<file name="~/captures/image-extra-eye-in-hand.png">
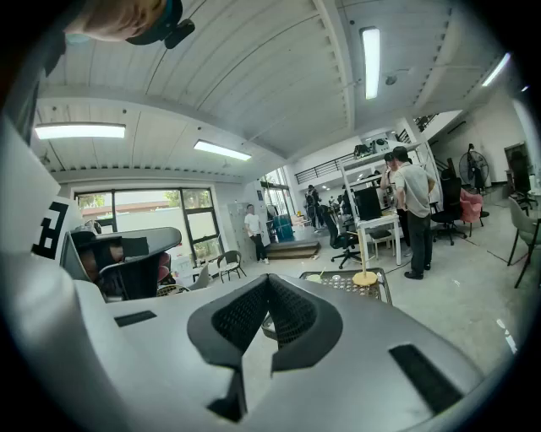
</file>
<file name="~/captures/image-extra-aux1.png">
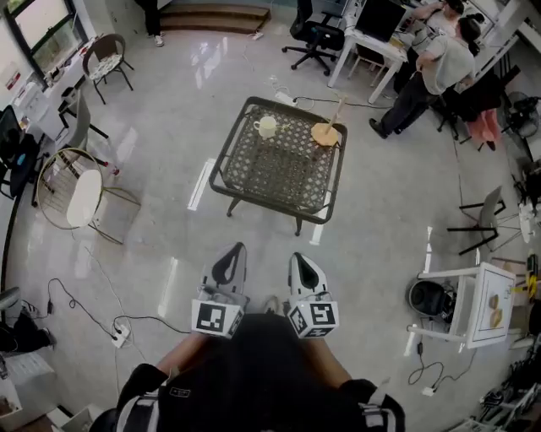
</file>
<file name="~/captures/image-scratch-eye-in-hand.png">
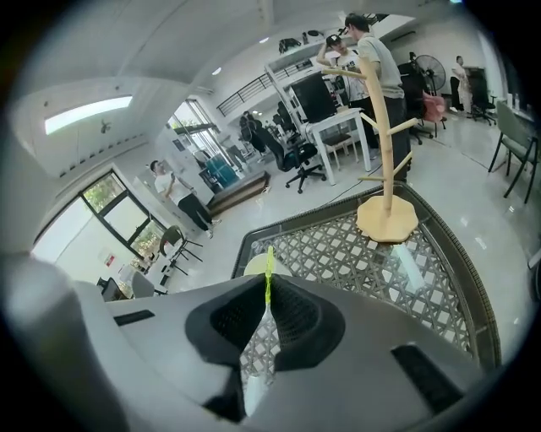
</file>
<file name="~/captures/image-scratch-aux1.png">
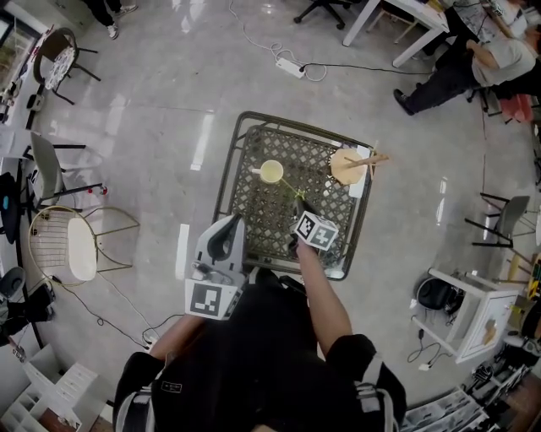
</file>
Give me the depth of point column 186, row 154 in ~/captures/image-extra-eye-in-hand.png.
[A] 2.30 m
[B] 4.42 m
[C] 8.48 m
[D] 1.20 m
[A]
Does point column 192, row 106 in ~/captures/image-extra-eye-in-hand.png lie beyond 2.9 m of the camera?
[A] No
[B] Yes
[A]
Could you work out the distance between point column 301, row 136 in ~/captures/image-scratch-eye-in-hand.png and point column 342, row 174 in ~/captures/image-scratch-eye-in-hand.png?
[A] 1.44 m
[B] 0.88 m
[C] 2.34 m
[B]
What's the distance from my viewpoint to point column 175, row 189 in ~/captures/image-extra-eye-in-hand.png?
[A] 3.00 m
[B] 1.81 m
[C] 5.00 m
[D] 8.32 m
[A]
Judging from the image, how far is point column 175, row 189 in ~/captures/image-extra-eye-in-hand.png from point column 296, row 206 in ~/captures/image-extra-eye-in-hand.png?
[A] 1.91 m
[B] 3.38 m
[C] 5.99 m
[C]
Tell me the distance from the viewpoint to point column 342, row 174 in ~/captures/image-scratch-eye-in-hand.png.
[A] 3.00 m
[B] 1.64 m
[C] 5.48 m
[B]
